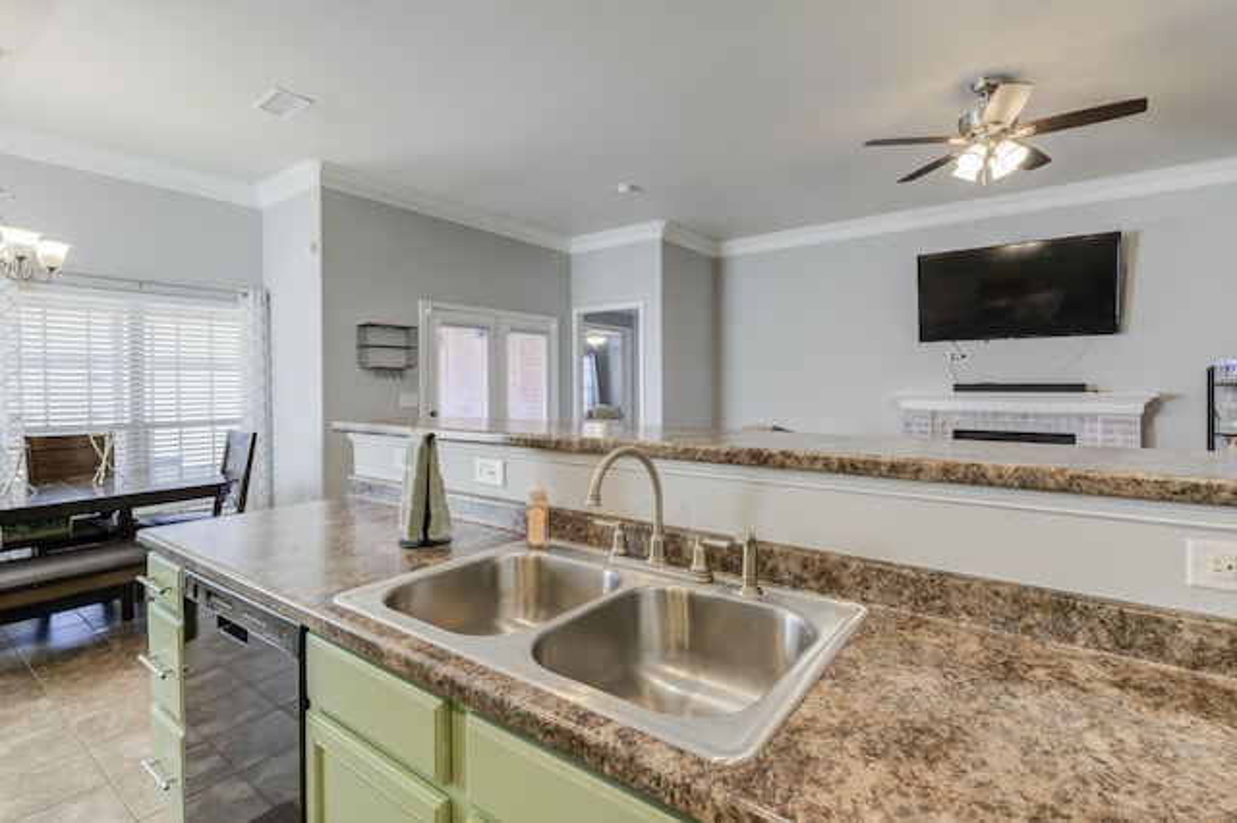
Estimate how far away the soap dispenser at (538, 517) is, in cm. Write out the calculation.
Endpoints: (537, 487), (536, 548)
Real size ≈ 16.6 cm
Size in pixels = sqrt((537 - 536)^2 + (548 - 487)^2) = 61 px
Focal length ≈ 600 px
Distance from the camera = focal length * real size / size in pixels = 600 * 16.6 / 61 = 163.3 cm
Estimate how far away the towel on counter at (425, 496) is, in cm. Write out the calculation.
Endpoints: (425, 430), (424, 546)
Real size ≈ 31.8 cm
Size in pixels = sqrt((425 - 424)^2 + (546 - 430)^2) = 116 px
Distance from the camera = focal length * real size / size in pixels = 600 * 31.8 / 116 = 164.5 cm
